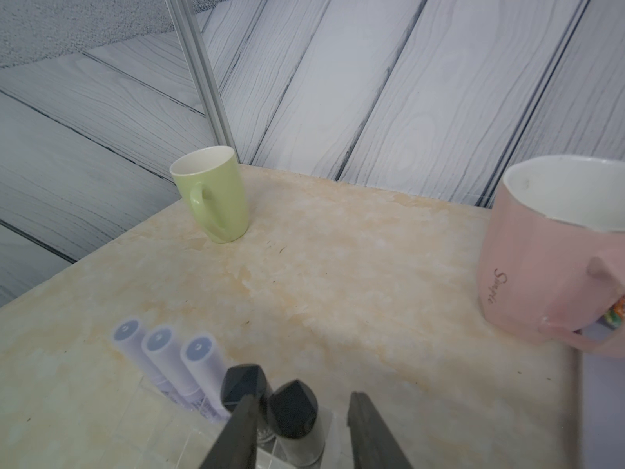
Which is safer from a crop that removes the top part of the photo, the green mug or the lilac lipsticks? the lilac lipsticks
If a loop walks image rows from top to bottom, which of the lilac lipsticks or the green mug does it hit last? the lilac lipsticks
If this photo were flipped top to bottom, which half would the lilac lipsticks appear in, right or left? left
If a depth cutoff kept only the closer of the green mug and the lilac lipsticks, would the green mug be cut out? yes
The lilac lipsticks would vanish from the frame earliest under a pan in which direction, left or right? right
